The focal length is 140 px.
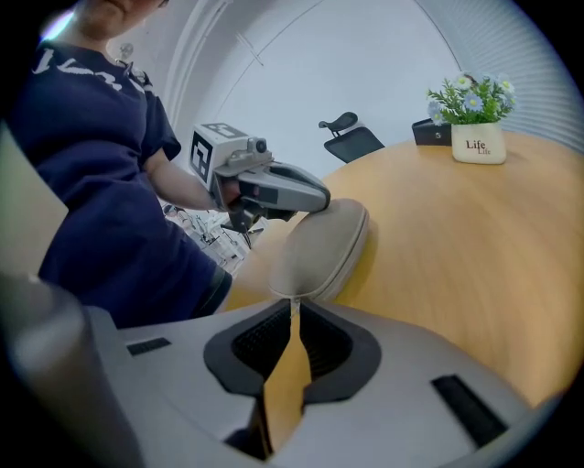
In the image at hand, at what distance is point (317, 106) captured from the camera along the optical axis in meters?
1.00

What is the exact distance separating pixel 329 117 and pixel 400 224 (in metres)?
1.39

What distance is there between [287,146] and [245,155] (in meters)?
1.57

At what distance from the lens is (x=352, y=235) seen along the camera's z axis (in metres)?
0.13

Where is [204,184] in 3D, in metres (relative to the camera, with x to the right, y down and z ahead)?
(-0.114, -0.063, 0.156)

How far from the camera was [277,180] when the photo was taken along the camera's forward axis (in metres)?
0.15

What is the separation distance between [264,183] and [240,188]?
3.8 cm

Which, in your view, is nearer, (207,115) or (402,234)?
(402,234)

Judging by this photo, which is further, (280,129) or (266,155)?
(280,129)

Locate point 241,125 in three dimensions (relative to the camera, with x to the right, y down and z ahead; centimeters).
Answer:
(-70.4, -147.8, 154.2)

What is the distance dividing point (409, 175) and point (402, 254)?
230 mm

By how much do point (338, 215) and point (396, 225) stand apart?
0.289 ft

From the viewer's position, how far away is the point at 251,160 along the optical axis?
0.17 meters

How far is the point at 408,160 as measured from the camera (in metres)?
0.29

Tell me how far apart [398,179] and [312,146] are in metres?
1.33

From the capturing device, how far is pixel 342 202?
15.3 centimetres

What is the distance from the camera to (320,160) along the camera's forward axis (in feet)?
4.47

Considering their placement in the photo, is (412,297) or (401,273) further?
(401,273)

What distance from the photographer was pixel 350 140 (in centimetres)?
91.4

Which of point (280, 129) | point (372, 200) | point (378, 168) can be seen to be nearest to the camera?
point (372, 200)

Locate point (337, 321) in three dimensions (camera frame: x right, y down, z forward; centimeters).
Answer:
(2.5, 4.9, 6.8)

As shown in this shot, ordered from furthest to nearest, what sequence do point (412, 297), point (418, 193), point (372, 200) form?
point (372, 200)
point (418, 193)
point (412, 297)

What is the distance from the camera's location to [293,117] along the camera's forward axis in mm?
1179
